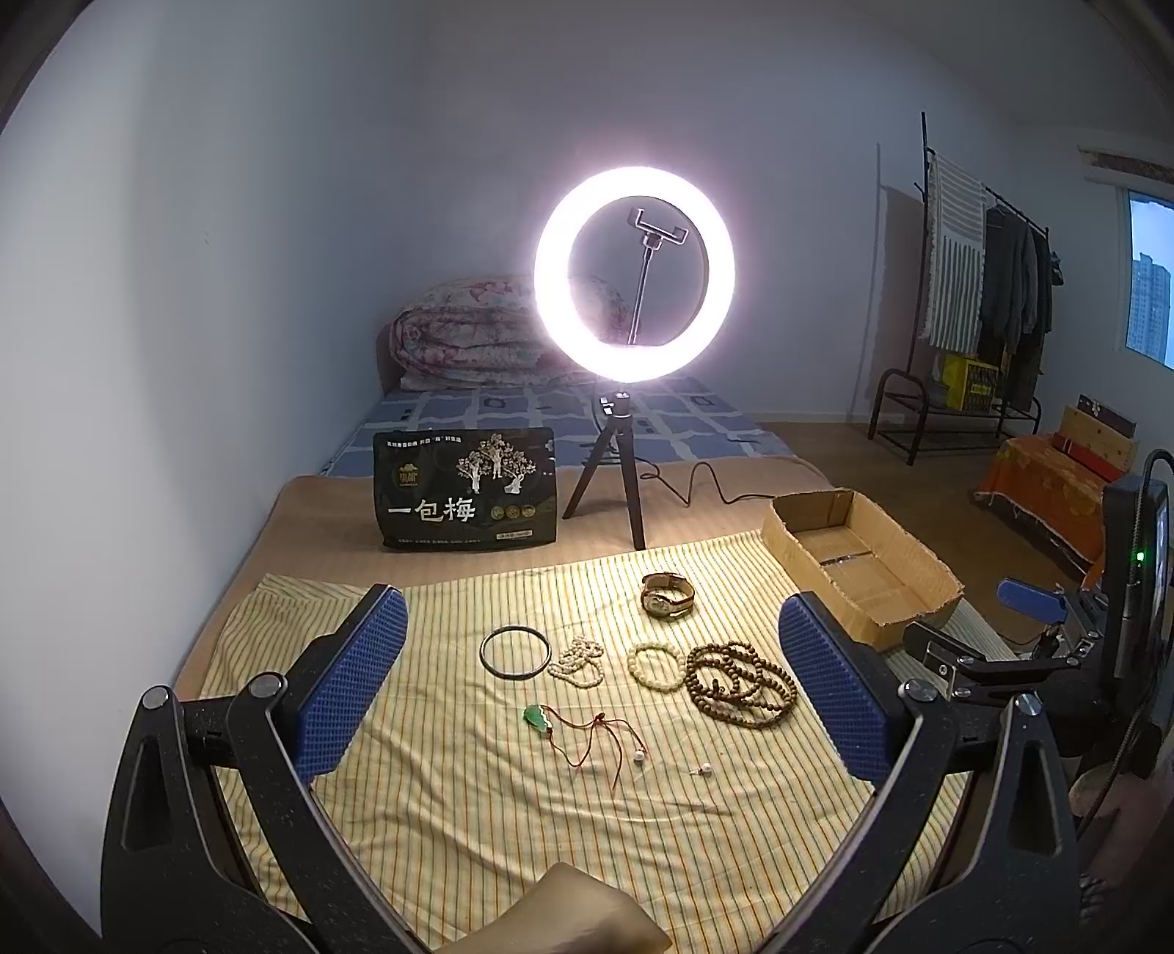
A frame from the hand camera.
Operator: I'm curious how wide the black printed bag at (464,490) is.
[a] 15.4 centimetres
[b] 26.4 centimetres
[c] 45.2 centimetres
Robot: a
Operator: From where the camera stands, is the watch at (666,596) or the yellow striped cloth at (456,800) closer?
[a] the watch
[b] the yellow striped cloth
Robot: b
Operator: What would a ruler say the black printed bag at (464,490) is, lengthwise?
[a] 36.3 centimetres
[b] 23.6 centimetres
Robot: b
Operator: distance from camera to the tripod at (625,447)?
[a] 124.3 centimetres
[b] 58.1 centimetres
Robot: b
